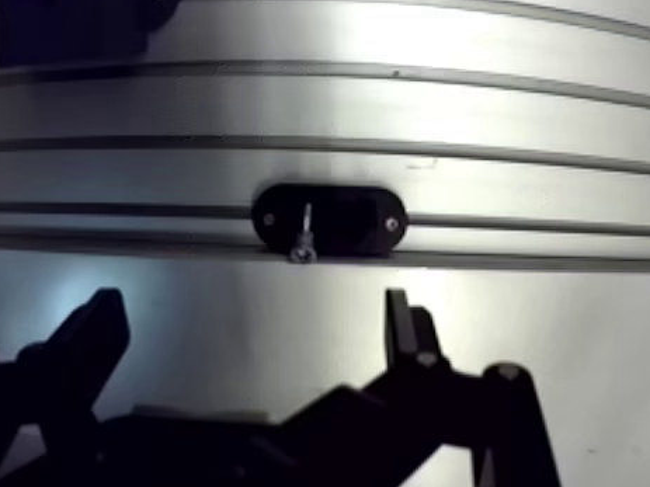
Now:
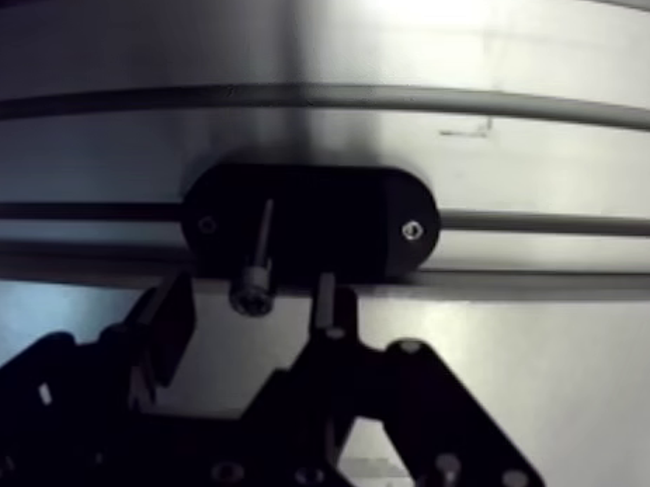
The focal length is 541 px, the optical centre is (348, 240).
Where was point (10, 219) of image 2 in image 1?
[124, 217]
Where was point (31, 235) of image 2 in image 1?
[139, 228]
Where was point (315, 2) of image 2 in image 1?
[335, 91]
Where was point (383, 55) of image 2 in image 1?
[374, 122]
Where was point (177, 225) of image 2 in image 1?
[249, 220]
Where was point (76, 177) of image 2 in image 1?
[179, 189]
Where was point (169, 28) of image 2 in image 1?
[250, 101]
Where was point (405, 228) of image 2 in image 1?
[387, 222]
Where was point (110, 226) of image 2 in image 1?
[199, 222]
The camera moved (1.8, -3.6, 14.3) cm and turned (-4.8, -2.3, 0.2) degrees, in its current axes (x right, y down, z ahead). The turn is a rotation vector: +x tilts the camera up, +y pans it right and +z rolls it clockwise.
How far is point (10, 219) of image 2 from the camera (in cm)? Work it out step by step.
Same point in image 1: (124, 217)
Lens distortion: too large to triangulate
Depth by eye ≈ 22.4 cm
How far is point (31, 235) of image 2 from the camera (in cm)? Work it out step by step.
Same point in image 1: (139, 228)
Lens distortion: too large to triangulate
Depth by eye ≈ 22.7 cm
